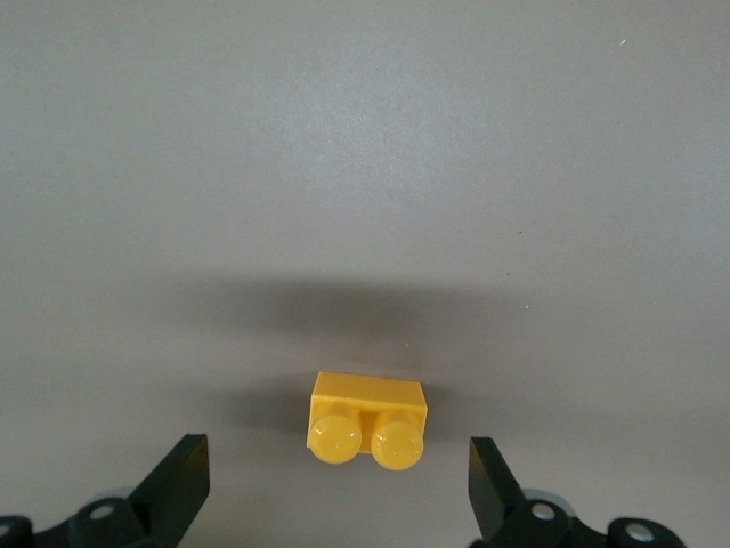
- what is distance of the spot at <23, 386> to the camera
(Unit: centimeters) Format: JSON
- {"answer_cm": 27.0}
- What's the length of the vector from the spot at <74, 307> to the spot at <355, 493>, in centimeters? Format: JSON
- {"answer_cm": 20.9}
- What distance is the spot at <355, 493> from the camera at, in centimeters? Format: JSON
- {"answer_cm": 28.8}
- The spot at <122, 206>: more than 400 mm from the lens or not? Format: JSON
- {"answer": false}
